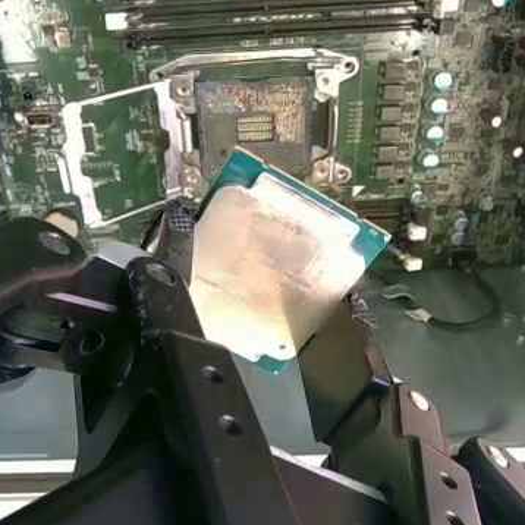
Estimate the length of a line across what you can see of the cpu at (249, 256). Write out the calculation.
True span ≈ 4.2 cm
Opposite edges: (194, 224), (334, 306)
Span in the image = √((334 − 194)² + (306 − 224)²) = 162 px
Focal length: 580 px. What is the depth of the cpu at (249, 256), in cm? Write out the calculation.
Distance from the camera = focal length × true span ÷ span in the image = 580 × 4.2 ÷ 162 = 15.0 cm
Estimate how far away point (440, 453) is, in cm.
10.0
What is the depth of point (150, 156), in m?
0.313
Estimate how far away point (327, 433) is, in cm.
12.9
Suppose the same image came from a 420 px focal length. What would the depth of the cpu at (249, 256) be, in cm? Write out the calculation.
Distance from the camera = focal length × true span ÷ span in the image = 420 × 4.2 ÷ 162 = 10.9 cm
